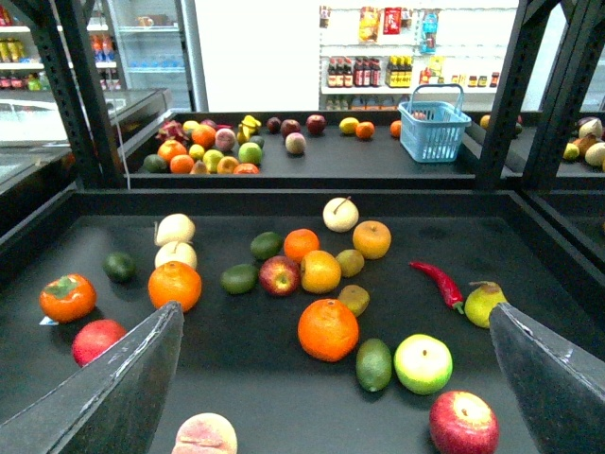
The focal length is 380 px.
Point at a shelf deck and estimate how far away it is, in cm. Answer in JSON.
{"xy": [246, 377], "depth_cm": 59.4}
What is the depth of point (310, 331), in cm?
59.4
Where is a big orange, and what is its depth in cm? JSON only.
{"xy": [328, 329], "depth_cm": 58.5}
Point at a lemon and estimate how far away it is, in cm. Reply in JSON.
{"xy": [349, 126], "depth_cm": 177.6}
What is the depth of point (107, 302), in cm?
75.1
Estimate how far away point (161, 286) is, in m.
0.678
